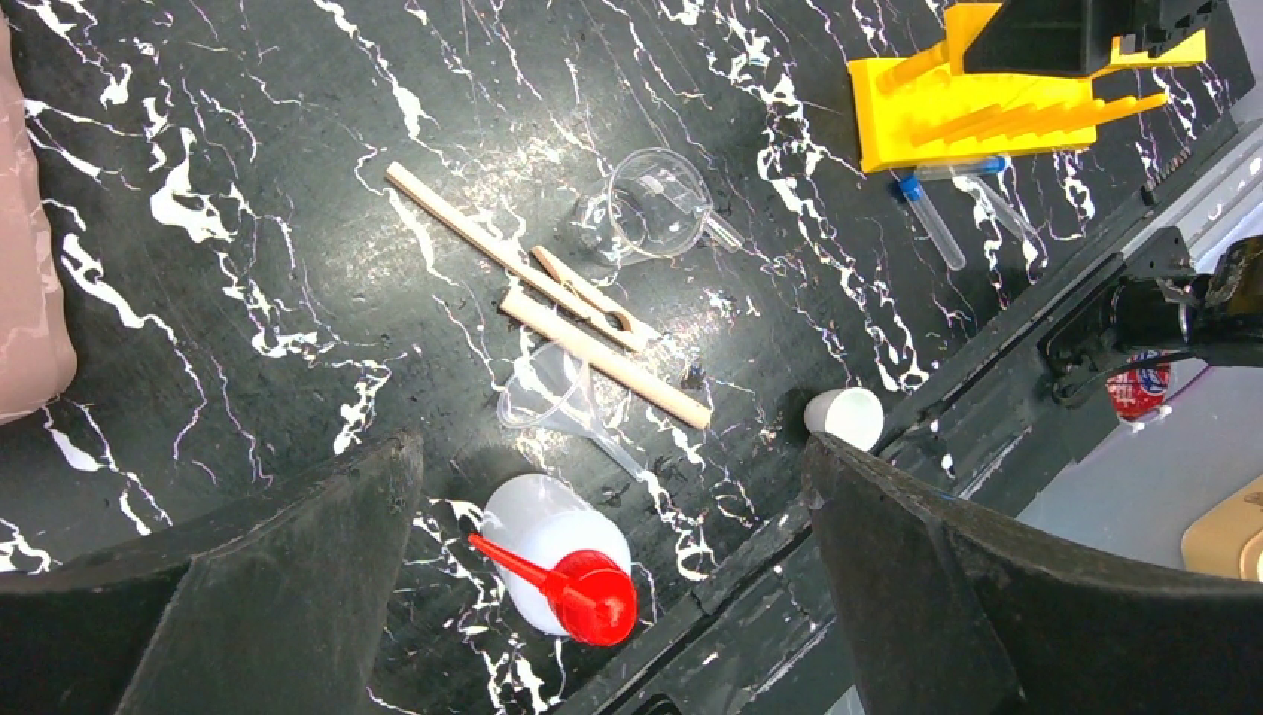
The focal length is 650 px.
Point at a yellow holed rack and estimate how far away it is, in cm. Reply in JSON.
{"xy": [940, 115], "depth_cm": 44.3}
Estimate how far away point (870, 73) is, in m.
0.446
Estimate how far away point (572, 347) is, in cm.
38.4
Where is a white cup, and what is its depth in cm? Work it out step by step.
Position in the image: (843, 416)
Edge pixels: (810, 401), (882, 425)
Size in the image = √((882 − 810)² + (425 − 401)²) = 76 px
Real size ≈ 4.9 cm
Distance from the camera = focal length × real size ÷ size in the image = 650 × 4.9 ÷ 76 = 41.9 cm
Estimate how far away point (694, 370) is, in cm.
42.6
